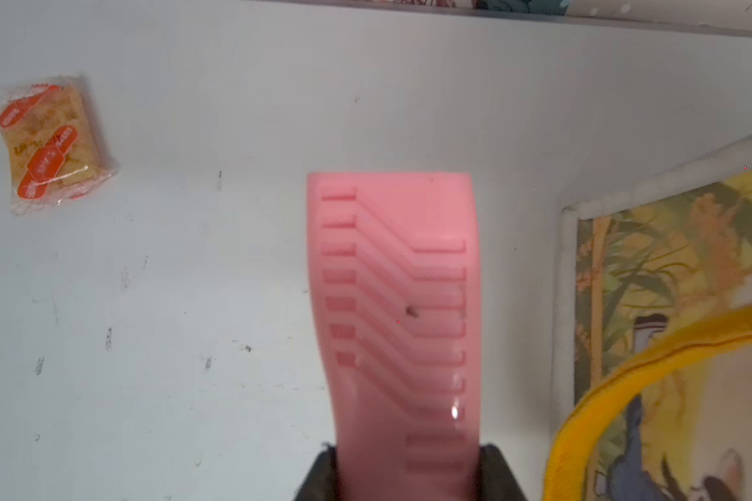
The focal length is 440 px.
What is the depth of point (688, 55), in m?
0.394
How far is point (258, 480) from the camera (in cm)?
25.9
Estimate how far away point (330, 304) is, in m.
0.082
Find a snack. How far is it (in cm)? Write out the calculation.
Location: (57, 162)
Edges: (36, 84), (65, 198)
Apparent size = √((65 − 36)² + (198 − 84)²) = 118 px
Actual size ≈ 7.9 cm
Distance from the camera = focal length × actual size ÷ apparent size = 440 × 7.9 ÷ 118 = 29.5 cm
